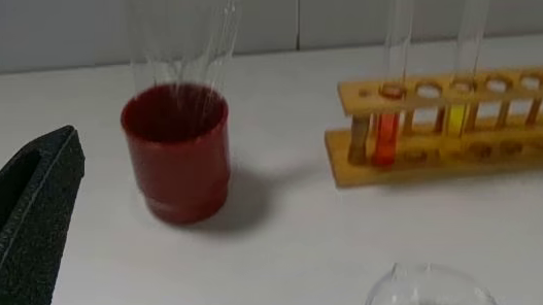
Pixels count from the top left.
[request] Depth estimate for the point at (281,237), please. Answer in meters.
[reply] 0.521 meters.
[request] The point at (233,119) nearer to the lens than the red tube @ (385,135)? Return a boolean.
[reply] False
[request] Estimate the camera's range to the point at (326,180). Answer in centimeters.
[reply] 56.8 centimeters.
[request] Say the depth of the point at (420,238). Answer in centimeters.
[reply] 51.8 centimeters.
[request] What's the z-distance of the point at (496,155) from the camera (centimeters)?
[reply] 56.7 centimeters.
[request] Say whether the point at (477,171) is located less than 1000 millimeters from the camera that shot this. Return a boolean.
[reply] True
